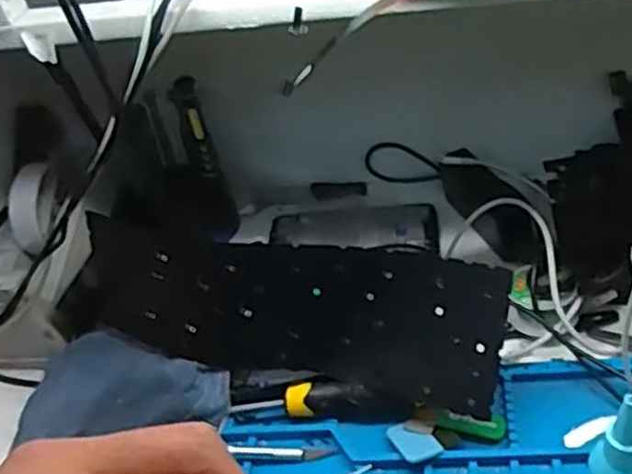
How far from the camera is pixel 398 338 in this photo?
0.51 meters

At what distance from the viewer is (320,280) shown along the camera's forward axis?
0.52 meters

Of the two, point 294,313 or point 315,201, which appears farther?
point 315,201

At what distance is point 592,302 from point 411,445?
0.18m

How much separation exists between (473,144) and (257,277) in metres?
0.32

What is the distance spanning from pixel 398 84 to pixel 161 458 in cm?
54.0

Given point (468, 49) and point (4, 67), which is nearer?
point (4, 67)

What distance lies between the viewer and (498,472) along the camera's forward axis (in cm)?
47.6

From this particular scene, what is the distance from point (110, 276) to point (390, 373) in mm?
291

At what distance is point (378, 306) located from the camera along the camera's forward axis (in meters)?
0.51

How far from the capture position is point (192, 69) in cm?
70.6

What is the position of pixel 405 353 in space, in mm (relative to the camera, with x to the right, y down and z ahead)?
(63, 80, 505)

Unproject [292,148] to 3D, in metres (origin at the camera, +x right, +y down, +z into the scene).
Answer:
(-0.023, -0.090, 0.751)

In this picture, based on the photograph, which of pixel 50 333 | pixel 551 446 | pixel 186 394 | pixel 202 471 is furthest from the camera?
pixel 50 333

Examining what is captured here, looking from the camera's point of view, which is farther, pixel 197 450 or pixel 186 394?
pixel 186 394

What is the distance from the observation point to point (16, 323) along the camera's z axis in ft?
1.98

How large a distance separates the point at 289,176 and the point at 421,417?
1.063 ft

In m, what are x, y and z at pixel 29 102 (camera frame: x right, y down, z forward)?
(-0.255, -0.121, 0.685)

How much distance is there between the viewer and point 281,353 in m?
0.54

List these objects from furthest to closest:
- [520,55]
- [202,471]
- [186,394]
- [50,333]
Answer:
1. [520,55]
2. [50,333]
3. [186,394]
4. [202,471]

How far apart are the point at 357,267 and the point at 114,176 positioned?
25.7 cm

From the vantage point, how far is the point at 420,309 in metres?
0.49

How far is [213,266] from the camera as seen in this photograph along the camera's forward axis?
53.7 centimetres
